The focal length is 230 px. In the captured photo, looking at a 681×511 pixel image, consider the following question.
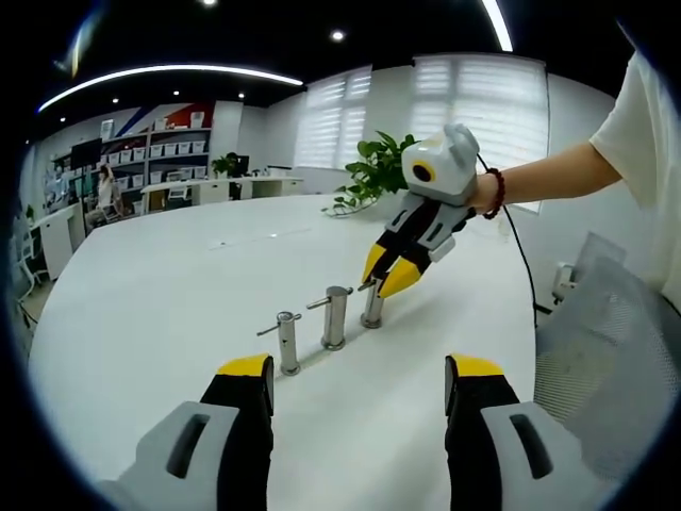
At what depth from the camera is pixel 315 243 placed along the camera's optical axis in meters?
0.518

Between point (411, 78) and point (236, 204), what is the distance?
2839 millimetres

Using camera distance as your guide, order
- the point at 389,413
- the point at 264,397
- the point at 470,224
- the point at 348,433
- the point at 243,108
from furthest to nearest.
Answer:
the point at 243,108 → the point at 470,224 → the point at 389,413 → the point at 348,433 → the point at 264,397

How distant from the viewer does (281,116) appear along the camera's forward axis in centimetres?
415.9

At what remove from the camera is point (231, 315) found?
0.239 meters

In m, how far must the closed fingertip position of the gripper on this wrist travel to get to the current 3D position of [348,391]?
0.081

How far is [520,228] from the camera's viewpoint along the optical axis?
72.71 inches

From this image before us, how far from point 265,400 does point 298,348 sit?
0.147 meters

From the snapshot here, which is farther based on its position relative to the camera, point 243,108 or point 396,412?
point 243,108

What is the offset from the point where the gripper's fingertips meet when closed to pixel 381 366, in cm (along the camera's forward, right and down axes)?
(8.8, 2.2, 4.7)

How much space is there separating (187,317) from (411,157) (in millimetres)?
316

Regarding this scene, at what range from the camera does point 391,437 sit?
0.430 ft

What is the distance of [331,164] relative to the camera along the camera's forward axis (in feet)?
11.232

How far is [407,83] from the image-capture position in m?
2.259

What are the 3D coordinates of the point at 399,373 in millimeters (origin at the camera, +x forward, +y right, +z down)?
(197, 43, 111)

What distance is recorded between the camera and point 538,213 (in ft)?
5.512

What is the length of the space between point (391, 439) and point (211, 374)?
0.165 metres

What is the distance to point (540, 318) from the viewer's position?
5.256 feet

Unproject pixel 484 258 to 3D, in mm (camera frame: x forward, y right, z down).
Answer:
(588, 381, -4)

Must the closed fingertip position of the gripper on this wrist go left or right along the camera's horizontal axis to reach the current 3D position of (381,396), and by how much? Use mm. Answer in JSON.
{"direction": "right", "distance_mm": 19}

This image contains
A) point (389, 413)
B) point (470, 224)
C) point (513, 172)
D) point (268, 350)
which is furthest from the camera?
point (470, 224)

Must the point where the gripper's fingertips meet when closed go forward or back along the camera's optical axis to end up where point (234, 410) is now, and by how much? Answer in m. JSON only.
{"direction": "back", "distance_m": 0.062}

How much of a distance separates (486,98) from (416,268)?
2707 millimetres

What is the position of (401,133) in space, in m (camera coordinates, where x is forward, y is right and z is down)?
(2.511, 0.588, -1.607)

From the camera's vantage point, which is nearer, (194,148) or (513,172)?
(513,172)

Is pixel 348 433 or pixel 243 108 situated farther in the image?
pixel 243 108

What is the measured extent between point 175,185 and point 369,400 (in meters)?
3.405
